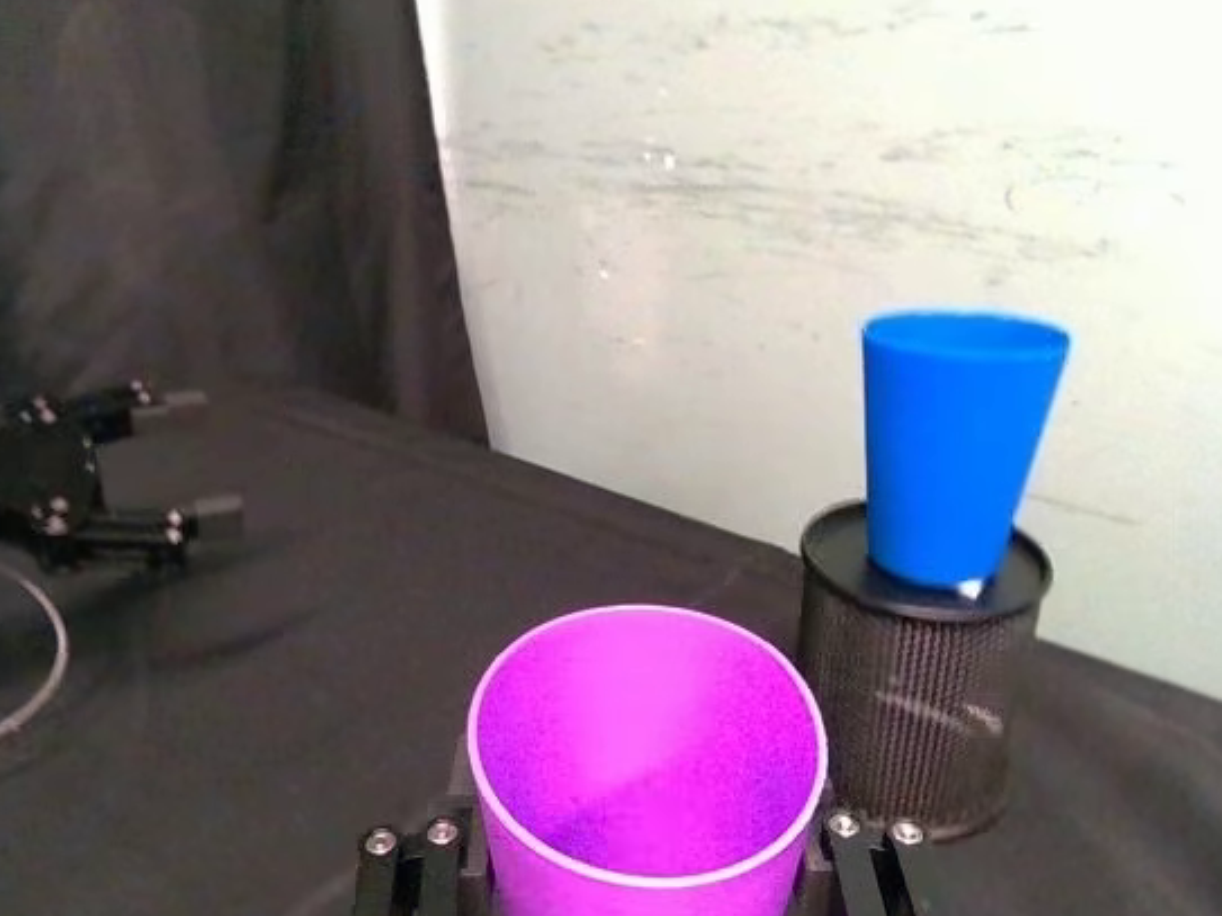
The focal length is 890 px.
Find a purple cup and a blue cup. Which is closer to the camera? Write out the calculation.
Purple cup: at (649, 741), depth: about 16.5 cm
Blue cup: at (959, 383), depth: about 26.3 cm
Depths: 16.5 < 26.3
Answer: purple cup
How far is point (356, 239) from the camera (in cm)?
92.9
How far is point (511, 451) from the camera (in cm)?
112.5
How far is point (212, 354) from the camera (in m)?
0.85
